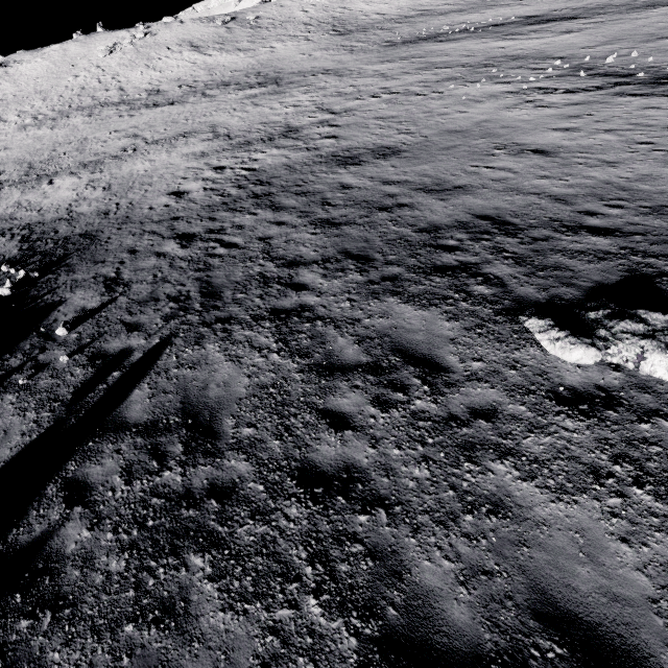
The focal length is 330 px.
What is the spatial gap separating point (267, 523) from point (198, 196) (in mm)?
14836

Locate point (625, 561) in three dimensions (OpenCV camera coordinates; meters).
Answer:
(3.18, 2.47, 3.64)

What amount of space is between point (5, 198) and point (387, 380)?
2865 centimetres

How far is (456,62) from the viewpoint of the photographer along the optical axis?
25.1 meters

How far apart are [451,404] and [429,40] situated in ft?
140

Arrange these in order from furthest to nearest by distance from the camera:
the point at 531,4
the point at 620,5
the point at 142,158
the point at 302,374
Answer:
the point at 531,4 > the point at 620,5 > the point at 142,158 > the point at 302,374

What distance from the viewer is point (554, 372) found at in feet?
18.2

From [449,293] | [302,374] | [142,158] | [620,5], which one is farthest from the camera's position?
[620,5]

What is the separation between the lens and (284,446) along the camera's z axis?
528 centimetres

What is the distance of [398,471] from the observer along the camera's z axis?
4.75 meters

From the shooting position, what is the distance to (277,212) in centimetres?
1231

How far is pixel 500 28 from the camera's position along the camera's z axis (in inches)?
1264

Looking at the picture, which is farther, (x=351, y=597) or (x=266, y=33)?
(x=266, y=33)

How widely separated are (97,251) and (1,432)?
8245 millimetres

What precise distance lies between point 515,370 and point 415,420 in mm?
1978

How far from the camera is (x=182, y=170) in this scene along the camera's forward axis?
61.0 feet

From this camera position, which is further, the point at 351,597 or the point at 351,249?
the point at 351,249

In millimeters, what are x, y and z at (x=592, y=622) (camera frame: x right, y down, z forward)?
(2570, 2871, 3322)

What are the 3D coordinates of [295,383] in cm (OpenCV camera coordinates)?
(-71, 92, 621)

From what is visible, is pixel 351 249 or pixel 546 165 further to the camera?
pixel 546 165

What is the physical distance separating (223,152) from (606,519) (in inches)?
878

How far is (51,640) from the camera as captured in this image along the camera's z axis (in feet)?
12.3

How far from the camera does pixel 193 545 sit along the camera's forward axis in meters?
4.33
